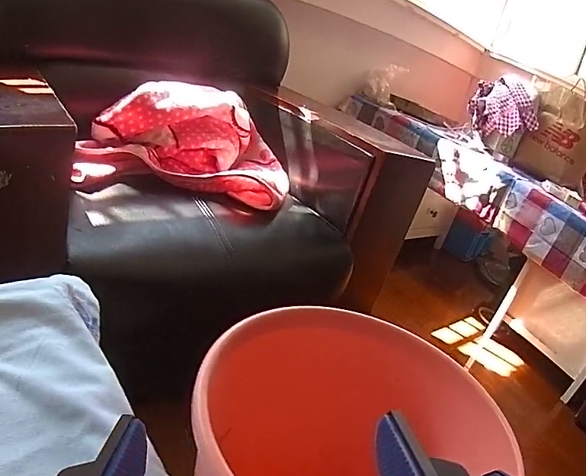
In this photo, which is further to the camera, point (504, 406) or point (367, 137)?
point (504, 406)

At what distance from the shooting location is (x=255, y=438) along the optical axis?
0.38 meters

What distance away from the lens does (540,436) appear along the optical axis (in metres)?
1.11

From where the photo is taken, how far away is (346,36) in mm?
1638

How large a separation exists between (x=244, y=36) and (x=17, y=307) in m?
1.05

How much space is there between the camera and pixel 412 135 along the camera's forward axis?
1.64m

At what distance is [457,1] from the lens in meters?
1.92

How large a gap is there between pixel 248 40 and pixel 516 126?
1.00 meters

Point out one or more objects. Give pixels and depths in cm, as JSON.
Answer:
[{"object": "black armchair", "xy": [192, 228], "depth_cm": 76.9}, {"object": "pink plastic basin", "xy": [268, 350], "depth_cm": 34.0}, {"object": "red dotted cloth", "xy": [192, 141], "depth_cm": 91.3}, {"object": "checkered cloth", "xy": [558, 228], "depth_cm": 126.3}]

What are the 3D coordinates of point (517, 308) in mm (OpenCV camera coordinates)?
(764, 219, 1459)

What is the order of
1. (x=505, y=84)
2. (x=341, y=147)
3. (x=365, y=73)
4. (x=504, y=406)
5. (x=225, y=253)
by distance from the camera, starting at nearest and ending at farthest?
(x=225, y=253) → (x=341, y=147) → (x=504, y=406) → (x=505, y=84) → (x=365, y=73)

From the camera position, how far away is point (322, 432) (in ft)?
1.27

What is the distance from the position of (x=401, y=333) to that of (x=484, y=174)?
125.0cm

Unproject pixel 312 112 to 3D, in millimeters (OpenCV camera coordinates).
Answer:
(44, -279, 1017)

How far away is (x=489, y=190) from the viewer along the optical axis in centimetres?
143.9

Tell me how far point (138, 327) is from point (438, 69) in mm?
1879

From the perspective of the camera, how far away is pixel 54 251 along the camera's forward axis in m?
0.57

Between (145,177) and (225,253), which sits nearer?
(225,253)
